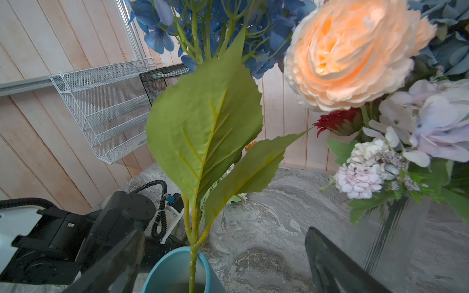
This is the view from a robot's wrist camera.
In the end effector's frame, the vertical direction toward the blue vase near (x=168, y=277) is down.
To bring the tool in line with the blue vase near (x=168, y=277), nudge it left.
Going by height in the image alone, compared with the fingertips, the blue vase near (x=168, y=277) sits lower.
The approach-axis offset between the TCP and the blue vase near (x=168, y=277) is 4.3 cm.
